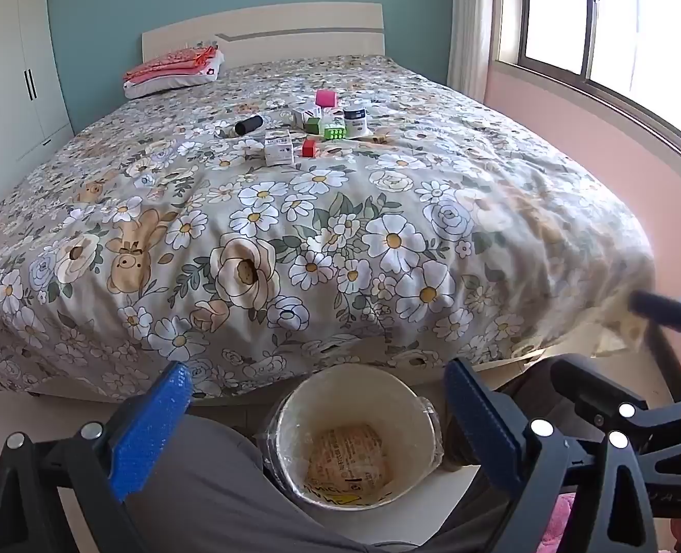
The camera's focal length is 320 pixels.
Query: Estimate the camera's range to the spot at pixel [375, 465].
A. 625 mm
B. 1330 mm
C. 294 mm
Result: A. 625 mm
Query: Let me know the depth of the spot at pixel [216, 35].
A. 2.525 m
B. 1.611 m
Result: B. 1.611 m
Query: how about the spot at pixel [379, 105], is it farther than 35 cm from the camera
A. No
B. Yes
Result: B. Yes
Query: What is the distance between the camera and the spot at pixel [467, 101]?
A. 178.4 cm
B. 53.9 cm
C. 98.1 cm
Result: C. 98.1 cm
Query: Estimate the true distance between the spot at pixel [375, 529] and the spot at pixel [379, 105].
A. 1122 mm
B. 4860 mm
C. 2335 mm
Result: A. 1122 mm
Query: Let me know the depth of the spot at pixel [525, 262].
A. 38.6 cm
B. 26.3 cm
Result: A. 38.6 cm
